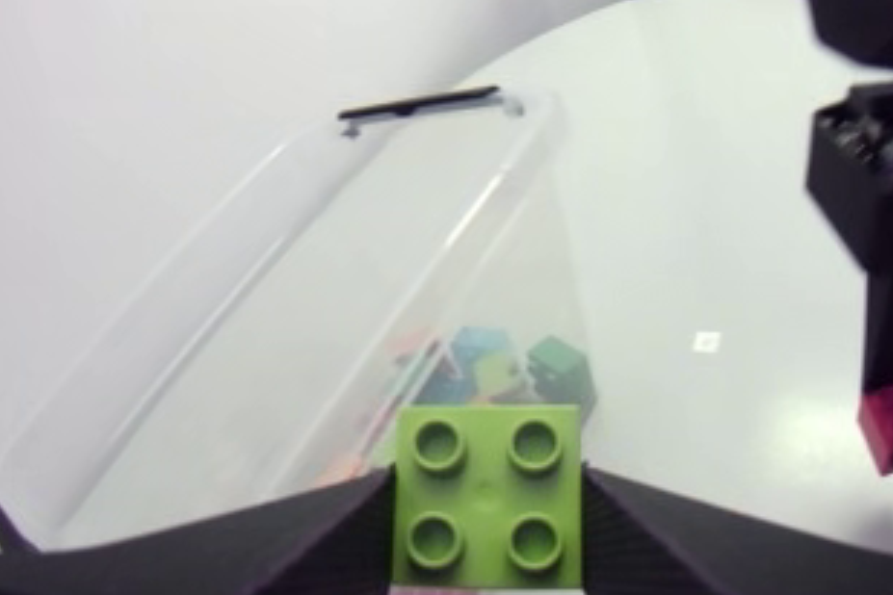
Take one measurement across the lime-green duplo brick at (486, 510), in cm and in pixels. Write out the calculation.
Real size ≈ 2.9 cm
Endpoints: (486, 408), (486, 587)
Size in the image = 587 - 408 = 179 px
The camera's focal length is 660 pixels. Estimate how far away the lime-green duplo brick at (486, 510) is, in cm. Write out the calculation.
Distance = focal length · real size / size in the image = 660 · 2.9 / 179 = 10.7 cm
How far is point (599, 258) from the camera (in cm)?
46.9
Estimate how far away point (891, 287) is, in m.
0.203
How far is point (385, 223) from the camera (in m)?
0.393
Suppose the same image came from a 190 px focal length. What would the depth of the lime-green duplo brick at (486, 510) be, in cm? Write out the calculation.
Distance = focal length · real size / size in the image = 190 · 2.9 / 179 = 3.1 cm
